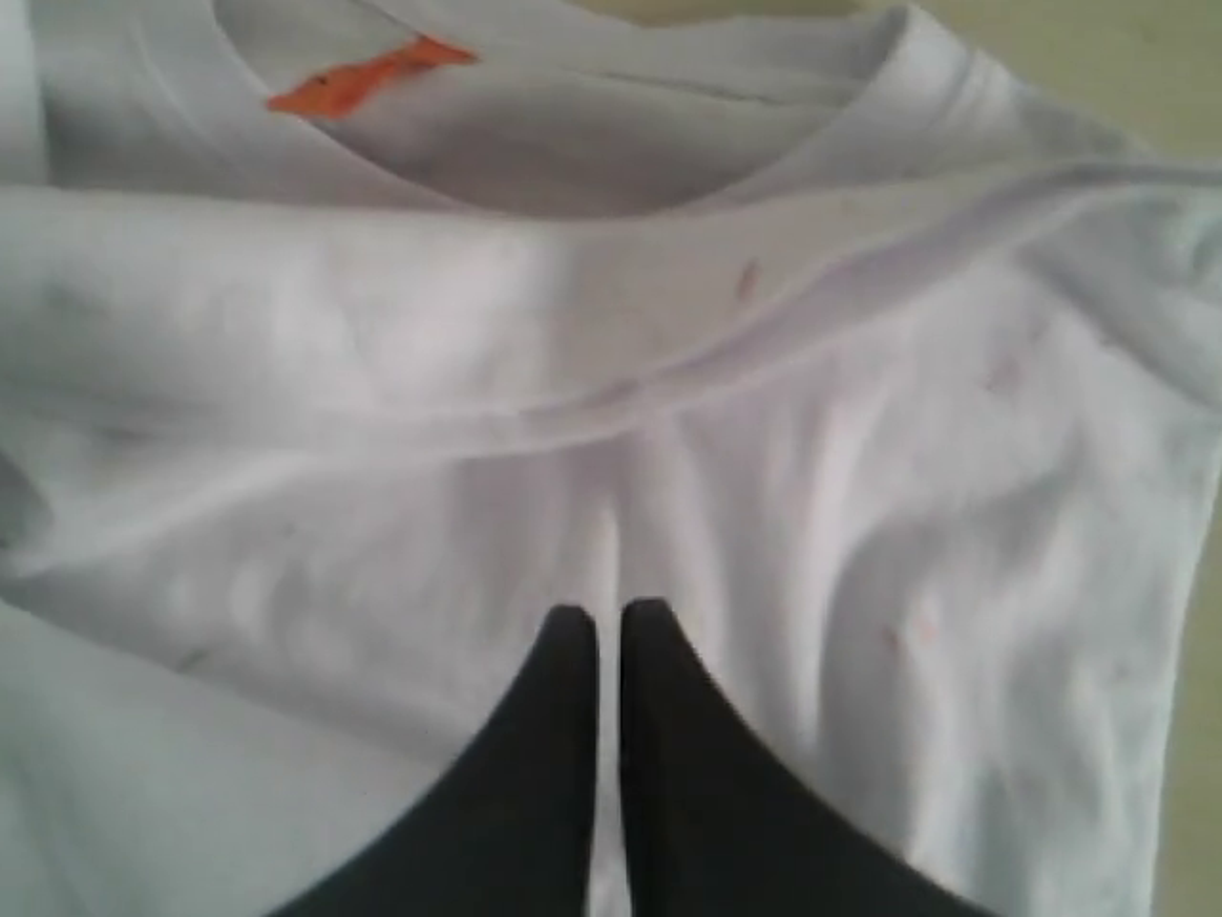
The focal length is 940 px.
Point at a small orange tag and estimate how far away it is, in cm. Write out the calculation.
Location: (333, 94)
Edge pixels: (288, 113), (449, 45)
Apparent size = √((449 - 288)² + (113 - 45)²) = 175 px
Actual size ≈ 3.9 cm
Depth = focal length · actual size / apparent size = 940 · 3.9 / 175 = 20.9 cm
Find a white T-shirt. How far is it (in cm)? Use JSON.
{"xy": [854, 383], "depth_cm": 19.8}
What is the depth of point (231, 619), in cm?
18.4
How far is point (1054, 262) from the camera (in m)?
0.20
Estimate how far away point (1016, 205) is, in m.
0.20
